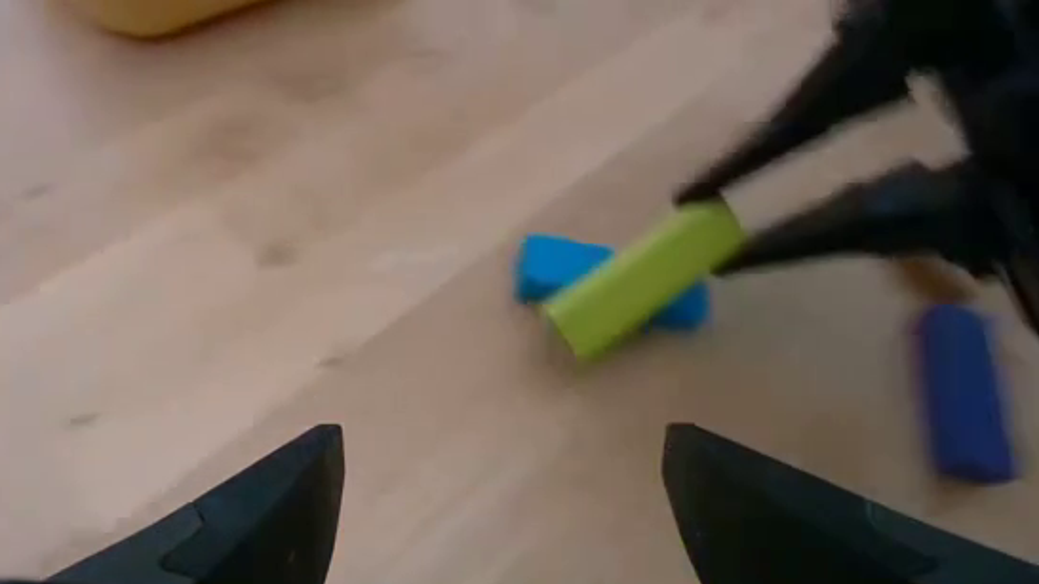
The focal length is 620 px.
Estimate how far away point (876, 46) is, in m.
0.17
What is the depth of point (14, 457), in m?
0.20
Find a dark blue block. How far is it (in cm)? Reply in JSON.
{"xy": [961, 392], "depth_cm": 25.0}
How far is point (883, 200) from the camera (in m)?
0.19
